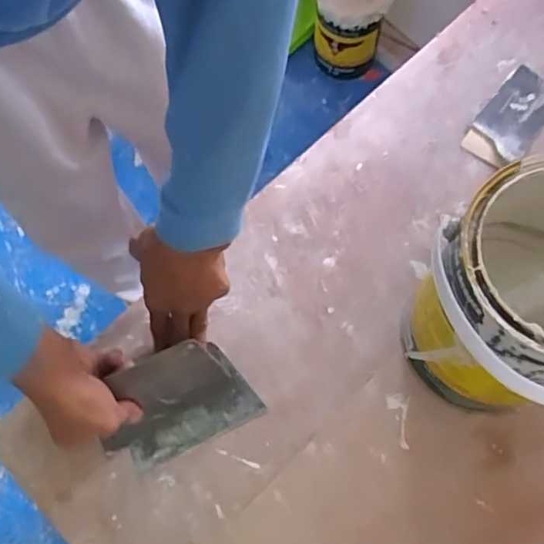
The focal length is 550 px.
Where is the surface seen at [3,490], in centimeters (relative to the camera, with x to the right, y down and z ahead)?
(-57.3, 46.7, 113.7)

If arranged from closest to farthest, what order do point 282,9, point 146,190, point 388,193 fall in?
point 282,9 < point 388,193 < point 146,190

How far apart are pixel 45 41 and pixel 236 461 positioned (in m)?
0.46

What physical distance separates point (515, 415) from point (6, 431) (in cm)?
51.2

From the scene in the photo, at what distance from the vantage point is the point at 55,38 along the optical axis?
575 millimetres

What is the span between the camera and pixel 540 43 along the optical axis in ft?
2.50

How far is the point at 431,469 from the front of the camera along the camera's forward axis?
53.5cm

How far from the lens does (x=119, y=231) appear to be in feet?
3.10

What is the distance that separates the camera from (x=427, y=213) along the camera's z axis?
0.65 metres

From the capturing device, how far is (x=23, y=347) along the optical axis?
0.42 metres

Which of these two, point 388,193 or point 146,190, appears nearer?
point 388,193

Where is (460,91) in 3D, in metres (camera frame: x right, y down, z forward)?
(0.230, -0.217, 0.702)

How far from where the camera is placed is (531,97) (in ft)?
2.31

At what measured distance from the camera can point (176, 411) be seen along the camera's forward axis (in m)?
0.55

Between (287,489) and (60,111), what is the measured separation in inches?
19.07

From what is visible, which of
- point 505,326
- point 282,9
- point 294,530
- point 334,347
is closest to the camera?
point 282,9

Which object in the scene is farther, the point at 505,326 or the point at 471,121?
the point at 471,121

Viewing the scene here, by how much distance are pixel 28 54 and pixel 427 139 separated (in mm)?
446

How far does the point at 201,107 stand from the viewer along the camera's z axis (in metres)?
0.37

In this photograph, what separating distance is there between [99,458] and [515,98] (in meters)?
0.64

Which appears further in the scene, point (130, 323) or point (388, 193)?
point (388, 193)

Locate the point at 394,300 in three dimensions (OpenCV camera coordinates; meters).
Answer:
(0.133, 0.032, 0.598)

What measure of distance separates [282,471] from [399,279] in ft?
0.80
